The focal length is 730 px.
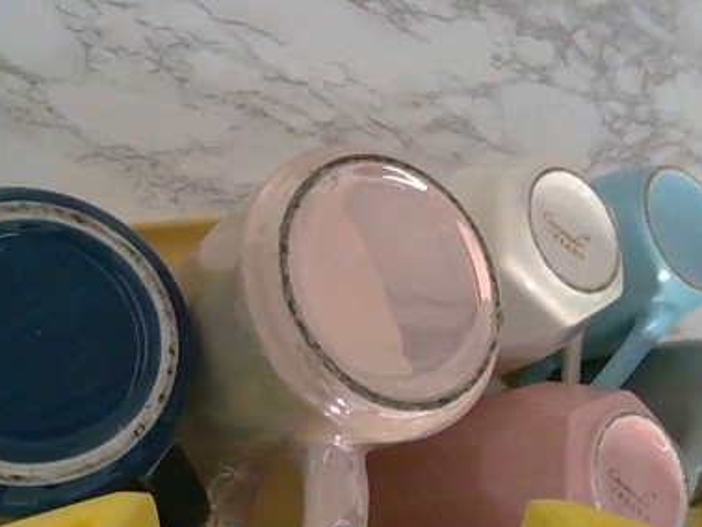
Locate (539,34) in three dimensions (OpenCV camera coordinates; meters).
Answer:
(0.123, -0.149, 0.487)

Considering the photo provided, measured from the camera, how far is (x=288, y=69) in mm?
361

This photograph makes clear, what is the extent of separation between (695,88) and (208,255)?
0.500 meters

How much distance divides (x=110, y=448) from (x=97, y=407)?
0.011 meters

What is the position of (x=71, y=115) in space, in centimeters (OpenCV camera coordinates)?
(-11.2, -5.9, 29.1)

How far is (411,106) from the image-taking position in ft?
1.306

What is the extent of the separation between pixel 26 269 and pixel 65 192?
111 millimetres

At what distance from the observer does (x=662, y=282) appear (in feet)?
0.958

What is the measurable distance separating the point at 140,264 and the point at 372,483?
12.4cm

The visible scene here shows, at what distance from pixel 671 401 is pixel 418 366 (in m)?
0.167

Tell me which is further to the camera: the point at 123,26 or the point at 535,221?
the point at 123,26

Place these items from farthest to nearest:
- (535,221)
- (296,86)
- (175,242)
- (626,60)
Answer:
(626,60)
(296,86)
(175,242)
(535,221)

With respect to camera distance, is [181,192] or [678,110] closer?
[181,192]

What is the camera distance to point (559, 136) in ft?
1.513

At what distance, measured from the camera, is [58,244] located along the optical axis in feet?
0.596

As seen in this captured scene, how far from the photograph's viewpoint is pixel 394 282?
197mm

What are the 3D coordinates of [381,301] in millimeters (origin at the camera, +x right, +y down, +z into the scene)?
(8, 10, 192)

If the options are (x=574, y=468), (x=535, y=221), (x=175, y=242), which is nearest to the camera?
(x=574, y=468)

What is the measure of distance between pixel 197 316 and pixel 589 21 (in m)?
0.428

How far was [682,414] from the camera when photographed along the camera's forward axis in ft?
0.985

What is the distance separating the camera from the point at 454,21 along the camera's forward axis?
1.452 feet

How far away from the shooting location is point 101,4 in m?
0.316
